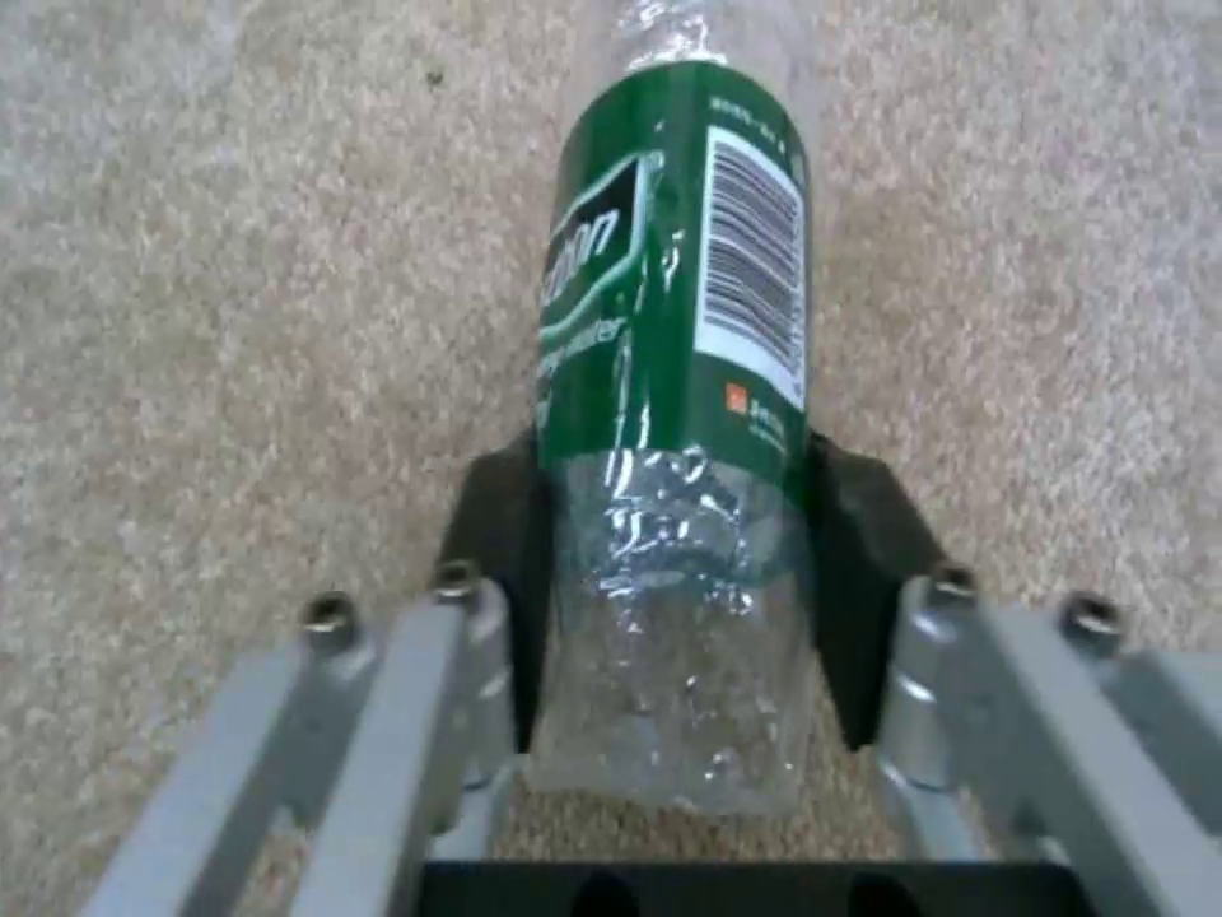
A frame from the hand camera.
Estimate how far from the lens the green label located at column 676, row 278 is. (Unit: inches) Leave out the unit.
4.0
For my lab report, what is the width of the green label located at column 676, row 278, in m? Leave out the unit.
0.050
